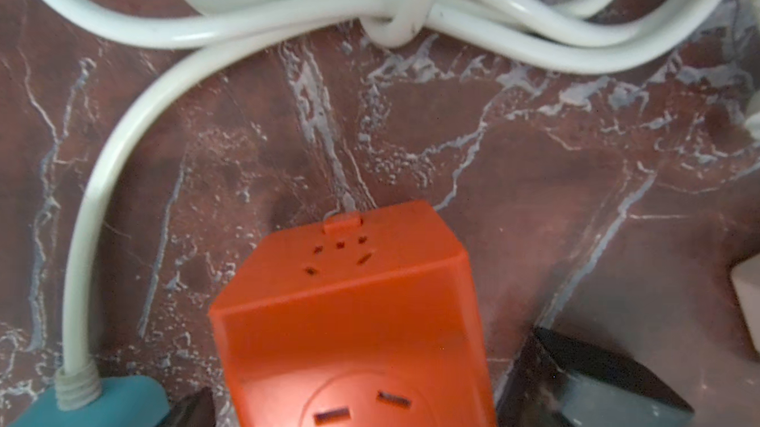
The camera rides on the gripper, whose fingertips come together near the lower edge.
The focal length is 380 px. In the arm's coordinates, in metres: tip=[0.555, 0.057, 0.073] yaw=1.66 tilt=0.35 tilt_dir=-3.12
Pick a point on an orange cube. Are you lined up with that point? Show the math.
Orange cube: pixel (355, 321)
Going straight down, the gripper lands at: (363, 414)
Gap right in the picture ≈ -0.002 m
Gap up in the picture ≈ 0.025 m
Picture right, in the arm's axes = (cos(yaw), sin(yaw)) = (cos(1.66), sin(1.66)) = (-0.089, 0.996)
Picture up, in the arm's axes = (-sin(yaw), cos(yaw)) = (-0.996, -0.089)
Move = gap right × picture right + gap up × picture up = -0.002 × (-0.089, 0.996) + 0.025 × (-0.996, -0.089) = (-0.025, -0.004) m
New position = tip + move = (0.555, 0.057) + (-0.025, -0.004) = (0.530, 0.053) m
Distance to move = √((-0.025)² + (-0.004)²) = 0.025 m
Lined up (within 0.02 m)? 0.025 ≥ 0.02, so no
